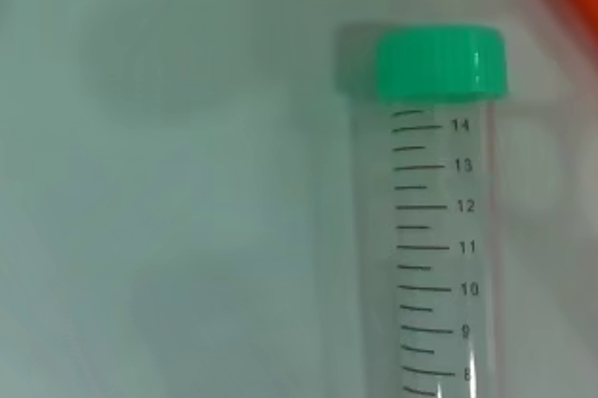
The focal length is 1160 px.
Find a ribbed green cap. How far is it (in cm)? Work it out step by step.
Location: (454, 63)
Endpoints: (378, 63), (505, 63)
Size in pixels = 505 − 378 = 127 px
Actual size ≈ 1.8 cm
Depth = focal length × actual size / size in pixels = 1160 × 1.8 / 127 = 16.4 cm
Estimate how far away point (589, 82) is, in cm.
19.6
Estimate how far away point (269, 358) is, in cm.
16.7
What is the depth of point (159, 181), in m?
0.17
